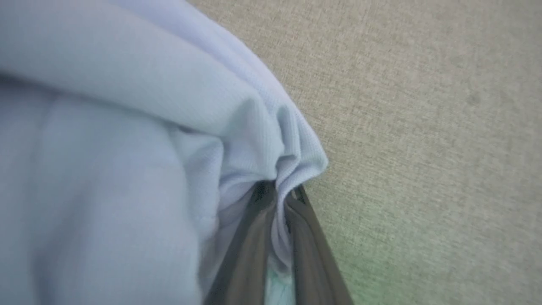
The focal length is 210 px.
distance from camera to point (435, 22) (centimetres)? 10.5 cm or so.
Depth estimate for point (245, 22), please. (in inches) 4.0 in from the camera.
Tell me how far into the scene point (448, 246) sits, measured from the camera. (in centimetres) 8.4 cm from the camera.
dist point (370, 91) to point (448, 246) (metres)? roughly 0.074 m
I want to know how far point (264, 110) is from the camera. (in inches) 3.3 in, roughly.
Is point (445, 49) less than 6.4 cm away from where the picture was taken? No.
